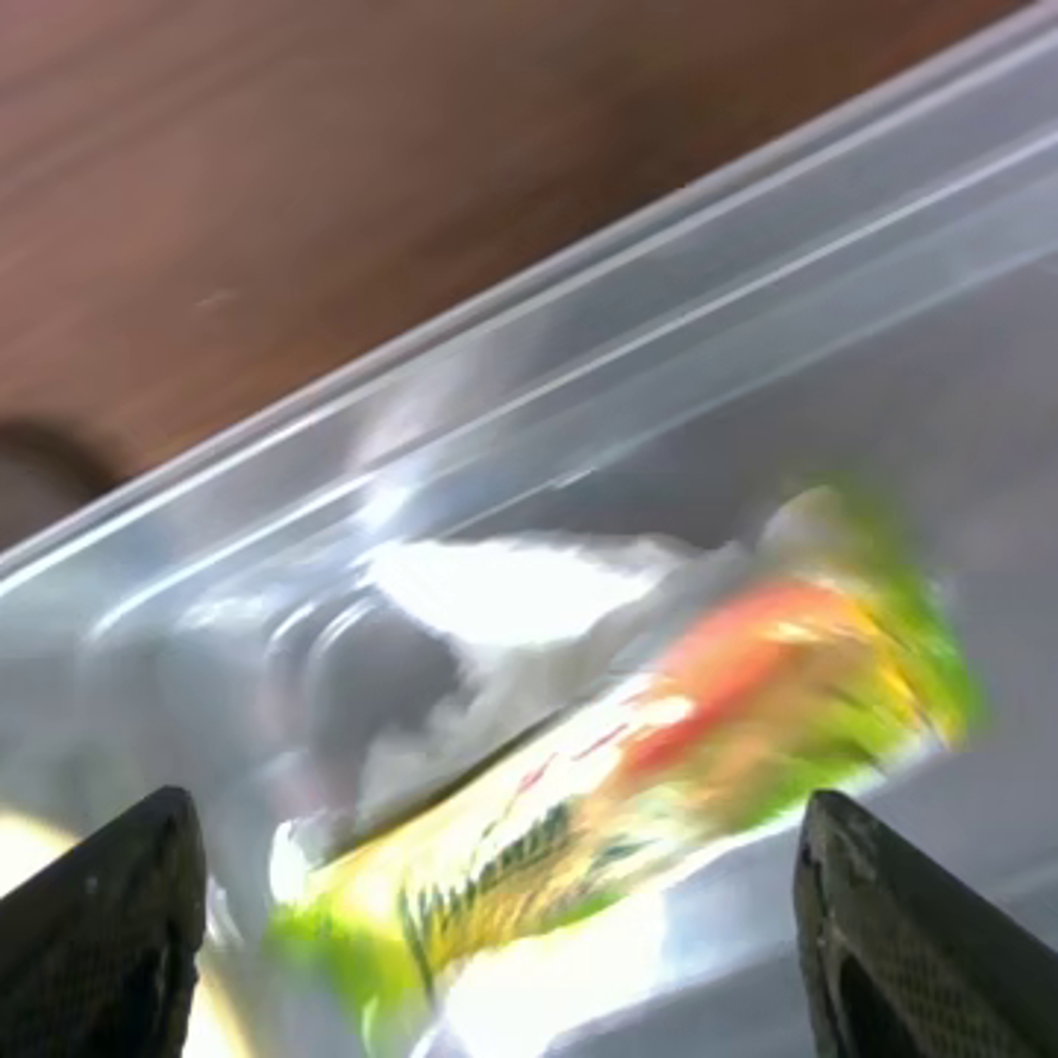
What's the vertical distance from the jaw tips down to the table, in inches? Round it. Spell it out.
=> Five inches.
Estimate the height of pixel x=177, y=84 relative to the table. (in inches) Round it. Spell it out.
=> Zero inches.
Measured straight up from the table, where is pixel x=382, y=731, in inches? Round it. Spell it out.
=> Zero inches.
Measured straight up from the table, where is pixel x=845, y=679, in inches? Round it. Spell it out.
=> One inch.
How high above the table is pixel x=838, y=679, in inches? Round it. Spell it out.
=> One inch.
